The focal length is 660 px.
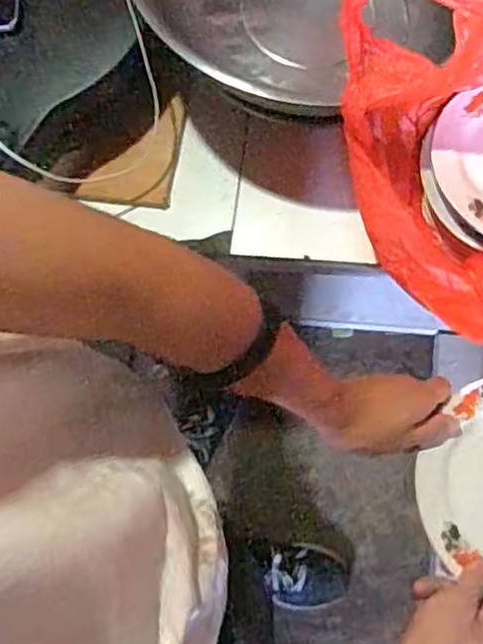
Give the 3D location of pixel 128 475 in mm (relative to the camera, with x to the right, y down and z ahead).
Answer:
(-65, 91, 462)

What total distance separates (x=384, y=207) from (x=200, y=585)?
0.350m

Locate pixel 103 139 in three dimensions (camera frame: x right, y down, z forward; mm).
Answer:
(-145, -206, 739)

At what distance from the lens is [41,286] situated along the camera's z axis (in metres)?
0.354

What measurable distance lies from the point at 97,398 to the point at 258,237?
32.1 cm

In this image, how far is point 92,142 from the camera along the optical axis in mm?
736

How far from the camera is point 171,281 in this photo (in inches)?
15.32

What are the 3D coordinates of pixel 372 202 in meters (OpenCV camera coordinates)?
(0.130, -0.120, 0.623)

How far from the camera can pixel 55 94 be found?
2.239 feet

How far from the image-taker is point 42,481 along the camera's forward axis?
1.297 ft

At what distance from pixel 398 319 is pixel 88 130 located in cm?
58.3

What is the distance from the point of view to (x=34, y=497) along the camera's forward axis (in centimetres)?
37.9

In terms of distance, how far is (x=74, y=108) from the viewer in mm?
697

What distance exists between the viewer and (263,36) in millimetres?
733

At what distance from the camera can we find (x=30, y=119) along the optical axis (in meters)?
0.687
